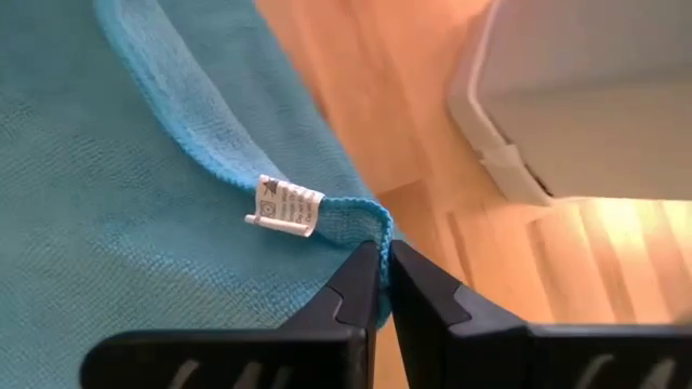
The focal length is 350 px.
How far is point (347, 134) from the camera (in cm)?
17.4
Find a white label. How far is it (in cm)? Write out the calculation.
Location: (287, 203)
Edges: (255, 198), (317, 217)
Size in the image = √((317 - 255)² + (217 - 198)²) = 65 px
Actual size ≈ 2.4 cm
Distance = focal length × actual size / size in the image = 350 × 2.4 / 65 = 12.9 cm
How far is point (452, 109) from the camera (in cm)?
19.0
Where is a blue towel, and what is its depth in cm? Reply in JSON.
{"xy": [157, 108], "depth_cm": 13.7}
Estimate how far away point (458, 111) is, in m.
0.19
